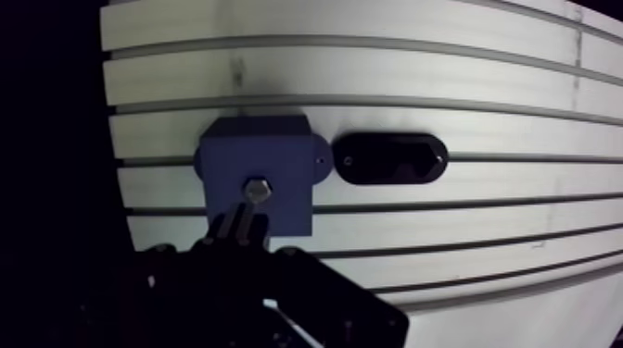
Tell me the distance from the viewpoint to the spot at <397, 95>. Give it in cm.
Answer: 29.2 cm
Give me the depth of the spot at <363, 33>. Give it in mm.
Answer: 270 mm
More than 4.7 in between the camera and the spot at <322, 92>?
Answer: Yes
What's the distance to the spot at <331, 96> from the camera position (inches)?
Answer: 11.6 in
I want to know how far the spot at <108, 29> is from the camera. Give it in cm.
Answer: 25.1 cm
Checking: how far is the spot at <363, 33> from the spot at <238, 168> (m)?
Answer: 0.150 m
